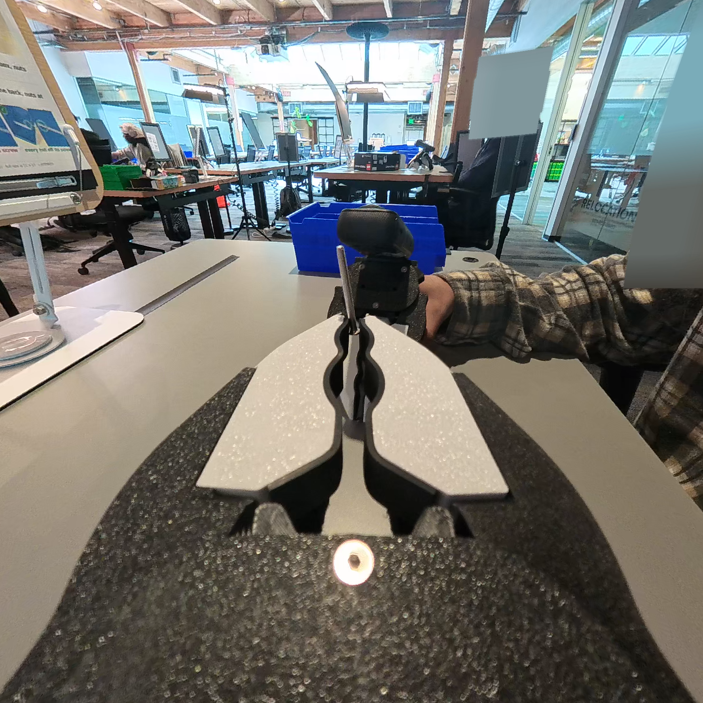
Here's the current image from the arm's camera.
The depth of the screw at column 346, row 288 is 14 centimetres.
When the surface at column 594, row 234 and the surface at column 346, row 501 are compared by camera distance, the farther is the surface at column 594, row 234.
The camera sees the surface at column 476, row 404 at a depth of 8 centimetres.
Seen from the camera, the surface at column 24, row 361 lies at a depth of 36 centimetres.
Straight-line distance, the screw at column 346, row 288 to the surface at column 506, row 178: 186 centimetres.
